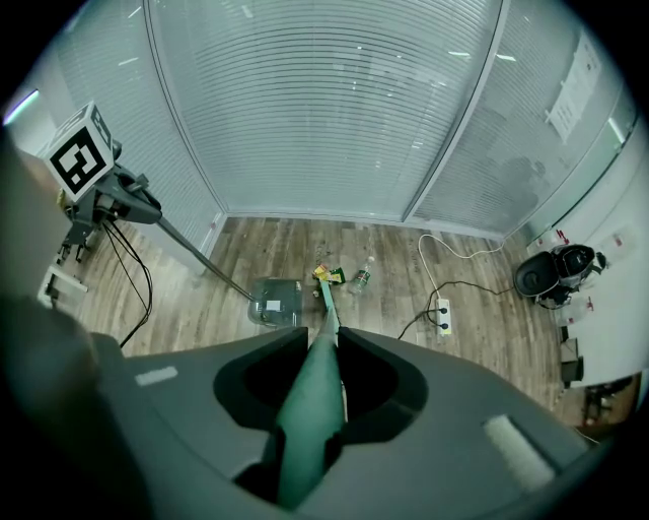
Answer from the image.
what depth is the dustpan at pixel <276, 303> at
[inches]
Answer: About 27.4 inches from the camera.
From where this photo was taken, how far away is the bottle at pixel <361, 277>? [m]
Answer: 0.746 meters or so.
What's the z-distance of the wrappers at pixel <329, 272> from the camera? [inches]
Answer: Roughly 30.9 inches from the viewpoint.
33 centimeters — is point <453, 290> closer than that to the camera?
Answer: nope
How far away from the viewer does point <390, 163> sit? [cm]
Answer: Looks like 63.9 centimeters.
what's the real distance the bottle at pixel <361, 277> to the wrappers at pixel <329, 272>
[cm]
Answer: About 16.7 centimeters, straight-line.
